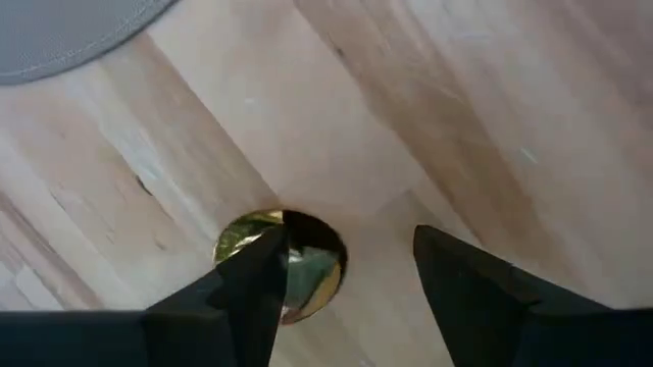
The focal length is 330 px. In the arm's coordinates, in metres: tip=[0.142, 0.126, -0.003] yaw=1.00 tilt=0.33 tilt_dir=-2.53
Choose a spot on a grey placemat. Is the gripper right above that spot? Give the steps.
Grey placemat: pixel (57, 32)
Going straight down, the gripper lands at: (359, 233)
Offset right in the image ≈ -0.123 m
Offset up in the image ≈ 0.072 m
Image right, in the arm's axes = (cos(yaw), sin(yaw)) = (cos(1.00), sin(1.00)) = (0.540, 0.841)
Image up, in the arm's axes = (-sin(yaw), cos(yaw)) = (-0.841, 0.540)
Move = offset right * image right + offset up * image up = -0.123 * (0.540, 0.841) + 0.072 * (-0.841, 0.540) = (-0.127, -0.065) m
Goal = tip + move = (0.142, 0.126) + (-0.127, -0.065) = (0.015, 0.061) m
Length of the move = sqrt((-0.127)^2 + (-0.065)^2) = 0.143 m
Lined up (within 0.02 m)? 0.143 >= 0.02, so no
